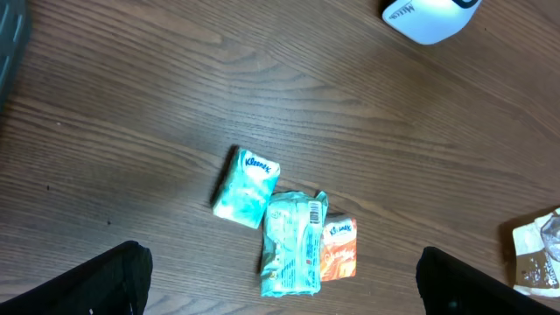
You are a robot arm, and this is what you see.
1. Give the along-axis distance from the fingertip plane to the white scanner near (429, 20).
1) 29.8 cm
2) 42.8 cm
1)
2. Should the end effector go left or right so it's aligned with the white scanner near (429, 20)?
1) left
2) right
2)
